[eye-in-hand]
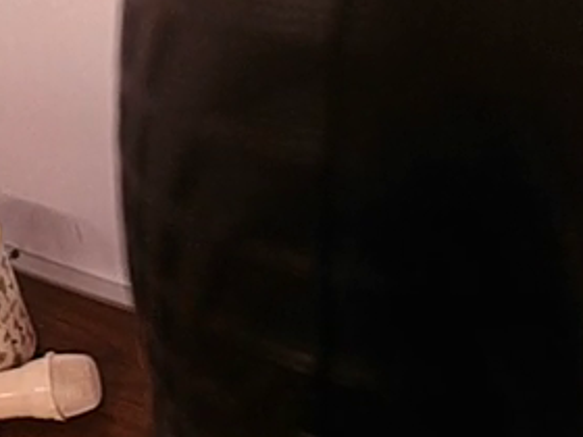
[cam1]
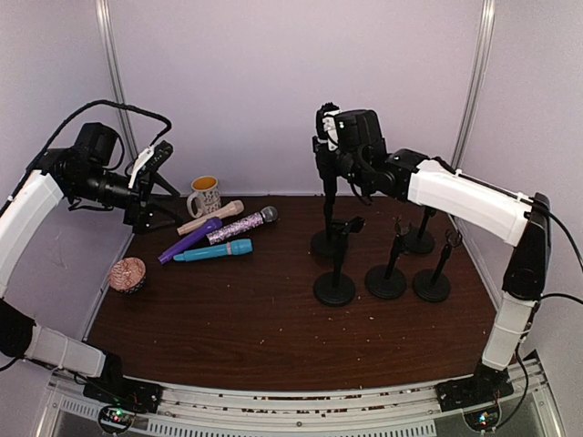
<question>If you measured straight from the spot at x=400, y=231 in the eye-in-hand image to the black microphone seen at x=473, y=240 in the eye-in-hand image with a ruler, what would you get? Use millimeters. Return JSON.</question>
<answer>{"value_mm": 5}</answer>
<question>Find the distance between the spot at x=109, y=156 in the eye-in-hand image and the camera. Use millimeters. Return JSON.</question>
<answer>{"value_mm": 542}</answer>
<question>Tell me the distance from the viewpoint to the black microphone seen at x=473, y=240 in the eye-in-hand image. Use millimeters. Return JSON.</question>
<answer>{"value_mm": 43}</answer>
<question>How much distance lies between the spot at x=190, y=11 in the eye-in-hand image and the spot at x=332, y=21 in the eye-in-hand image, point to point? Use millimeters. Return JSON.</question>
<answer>{"value_mm": 11}</answer>
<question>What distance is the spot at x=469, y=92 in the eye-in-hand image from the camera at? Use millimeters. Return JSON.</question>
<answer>{"value_mm": 40}</answer>
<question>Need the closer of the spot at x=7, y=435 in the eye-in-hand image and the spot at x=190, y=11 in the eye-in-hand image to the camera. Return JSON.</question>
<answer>{"value": "spot at x=190, y=11 in the eye-in-hand image"}</answer>
